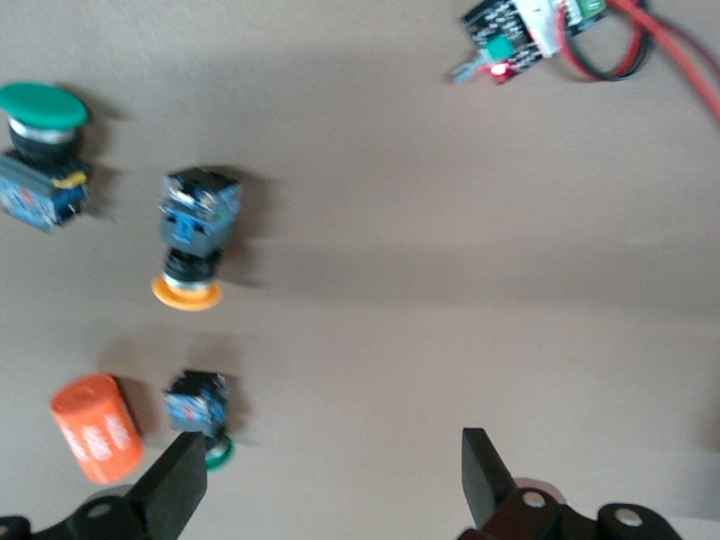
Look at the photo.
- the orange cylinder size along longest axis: 9.3 cm.
